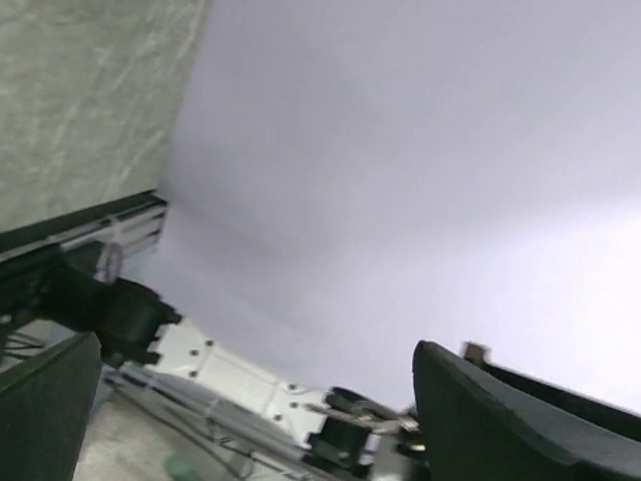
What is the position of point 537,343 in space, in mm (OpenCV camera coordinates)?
(323, 155, 844)

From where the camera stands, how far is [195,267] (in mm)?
872

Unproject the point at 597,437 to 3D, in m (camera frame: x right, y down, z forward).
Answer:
(0.042, 0.030, 0.085)

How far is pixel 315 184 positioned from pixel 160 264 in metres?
0.29

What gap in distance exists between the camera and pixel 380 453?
0.57 meters

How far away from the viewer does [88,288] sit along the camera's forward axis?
571 millimetres

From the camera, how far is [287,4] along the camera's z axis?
0.76 metres

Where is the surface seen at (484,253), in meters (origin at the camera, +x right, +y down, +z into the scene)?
(0.233, 0.019, 0.810)

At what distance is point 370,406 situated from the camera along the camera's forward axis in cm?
59.5

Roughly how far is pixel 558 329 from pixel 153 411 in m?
0.66

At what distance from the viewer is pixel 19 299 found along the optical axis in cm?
53.1

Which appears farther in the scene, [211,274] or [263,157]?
[211,274]

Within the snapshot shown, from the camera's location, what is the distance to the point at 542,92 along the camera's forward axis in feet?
2.42

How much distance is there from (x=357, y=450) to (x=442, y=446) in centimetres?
49.6

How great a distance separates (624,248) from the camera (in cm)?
78.8

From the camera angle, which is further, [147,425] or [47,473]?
[147,425]

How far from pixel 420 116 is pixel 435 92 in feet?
0.12

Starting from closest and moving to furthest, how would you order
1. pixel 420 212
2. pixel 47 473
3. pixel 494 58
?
pixel 47 473, pixel 494 58, pixel 420 212

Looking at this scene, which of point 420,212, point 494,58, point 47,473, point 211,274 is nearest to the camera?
point 47,473

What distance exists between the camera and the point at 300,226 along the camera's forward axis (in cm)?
83.1

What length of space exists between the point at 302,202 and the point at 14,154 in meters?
0.43

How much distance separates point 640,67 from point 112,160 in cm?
64.8

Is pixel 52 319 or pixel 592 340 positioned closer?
pixel 52 319
